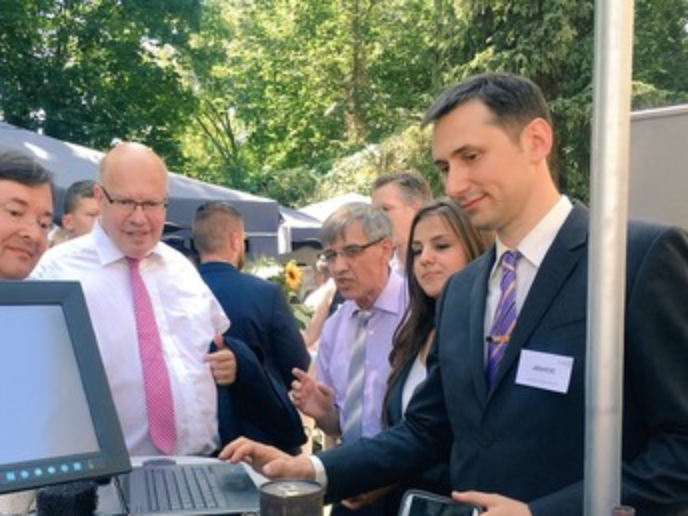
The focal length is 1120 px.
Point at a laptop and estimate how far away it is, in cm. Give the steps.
Pixel: (187, 493)
Opposite edges: (117, 493), (259, 493)
Span in the image = 259 − 117 = 142 px
Real span ≈ 26.1 cm
Depth = focal length × real span / span in the image = 1120 × 26.1 / 142 = 205.9 cm
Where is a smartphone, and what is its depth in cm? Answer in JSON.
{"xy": [431, 515], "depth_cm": 169.6}
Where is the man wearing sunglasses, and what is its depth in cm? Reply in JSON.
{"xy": [353, 353], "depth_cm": 333.4}
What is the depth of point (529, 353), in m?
2.00
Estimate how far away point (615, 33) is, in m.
1.37
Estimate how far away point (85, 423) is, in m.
1.74
